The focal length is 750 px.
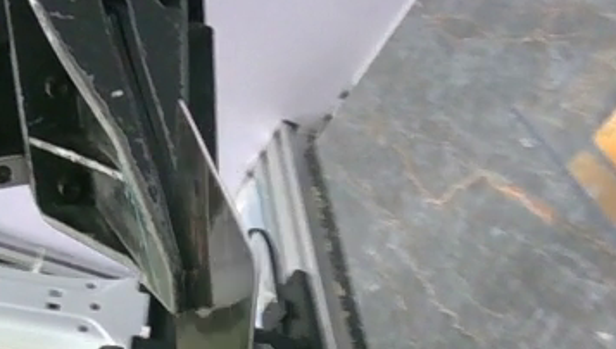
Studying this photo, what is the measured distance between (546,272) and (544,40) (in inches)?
6.18

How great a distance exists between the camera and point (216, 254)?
0.17 metres

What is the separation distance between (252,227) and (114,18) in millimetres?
619

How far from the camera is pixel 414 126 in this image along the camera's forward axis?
602 millimetres

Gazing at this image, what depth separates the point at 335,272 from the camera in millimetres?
625

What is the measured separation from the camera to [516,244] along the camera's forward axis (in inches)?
18.08

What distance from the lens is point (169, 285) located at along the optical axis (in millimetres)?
164

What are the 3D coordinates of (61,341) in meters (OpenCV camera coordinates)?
(-0.174, 0.116, 0.497)

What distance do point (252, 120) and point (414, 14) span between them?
229mm

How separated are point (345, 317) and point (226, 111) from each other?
1.026 ft

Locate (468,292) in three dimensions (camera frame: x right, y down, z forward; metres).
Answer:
(0.098, 0.075, 0.480)

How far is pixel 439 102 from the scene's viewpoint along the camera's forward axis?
0.59 metres

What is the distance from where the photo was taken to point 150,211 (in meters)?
0.17

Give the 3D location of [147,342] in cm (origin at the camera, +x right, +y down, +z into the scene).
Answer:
(-11.3, 11.8, 50.6)

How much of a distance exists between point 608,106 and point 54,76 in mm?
330

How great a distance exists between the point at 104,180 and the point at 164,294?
46 mm

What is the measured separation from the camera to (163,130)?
177mm

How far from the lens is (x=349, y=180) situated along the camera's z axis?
660mm
